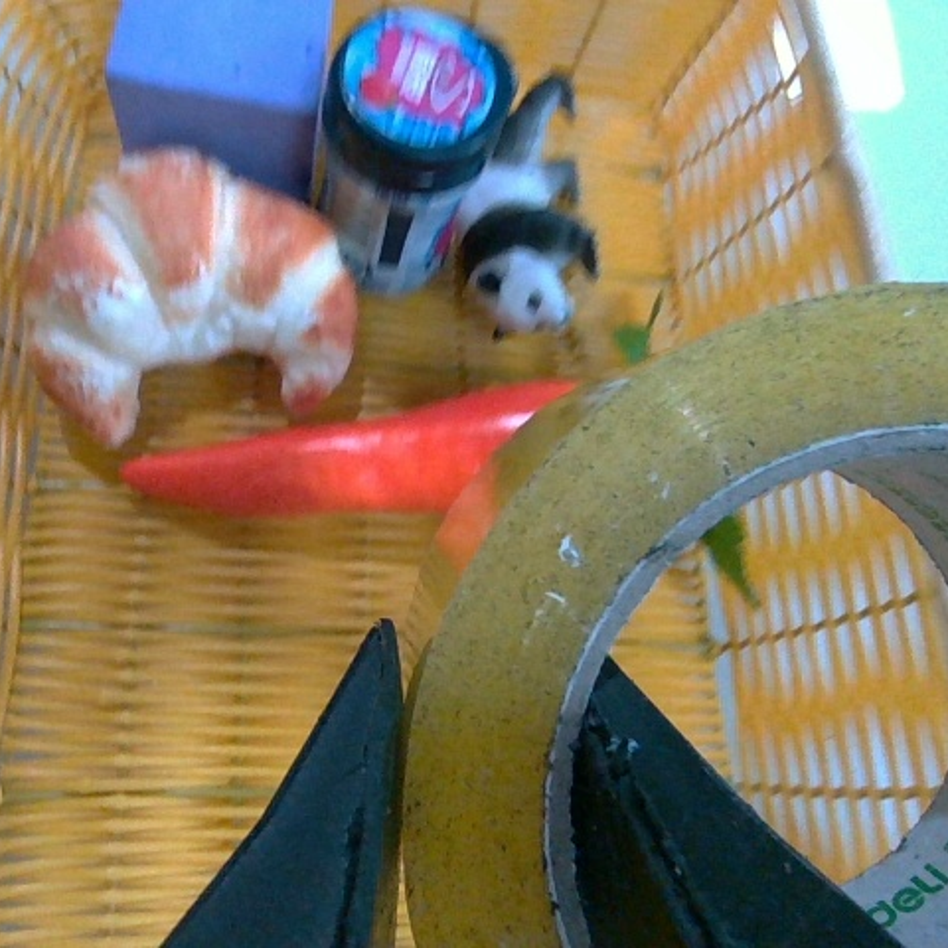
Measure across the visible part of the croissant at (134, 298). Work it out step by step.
True size ≈ 9.5 cm
Edge pixels: (23, 318), (342, 263)
Size in the image = √((342 - 23)² + (318 - 263)²) = 324 px
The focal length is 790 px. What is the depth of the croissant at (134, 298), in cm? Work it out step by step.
Distance from the camera = focal length × true size / size in the image = 790 × 9.5 / 324 = 23.2 cm
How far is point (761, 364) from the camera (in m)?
0.079
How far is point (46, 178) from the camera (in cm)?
27.2
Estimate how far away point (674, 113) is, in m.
0.312
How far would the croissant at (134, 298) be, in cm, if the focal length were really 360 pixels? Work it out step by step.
Distance from the camera = focal length × true size / size in the image = 360 × 9.5 / 324 = 10.6 cm
